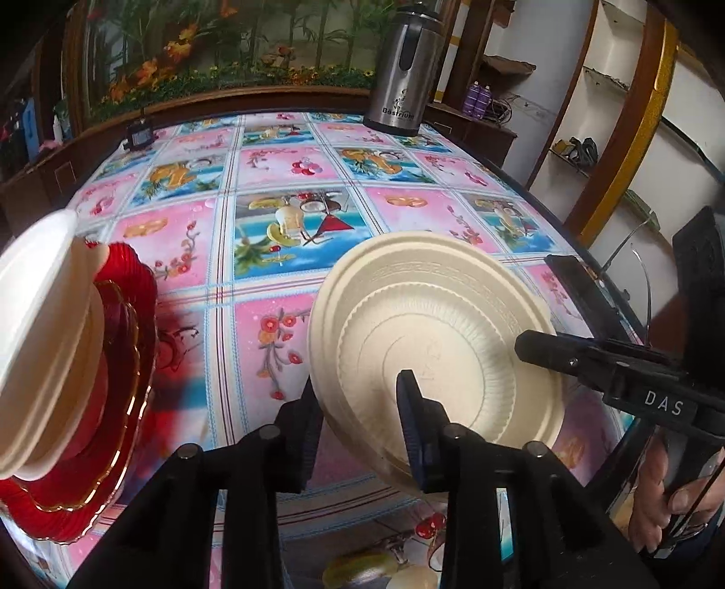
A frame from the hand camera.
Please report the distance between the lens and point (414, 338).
Approx. 16.8 centimeters
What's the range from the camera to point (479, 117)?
Approx. 118.0 centimeters
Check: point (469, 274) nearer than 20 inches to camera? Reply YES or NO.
YES
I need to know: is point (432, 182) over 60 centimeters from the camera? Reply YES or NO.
NO
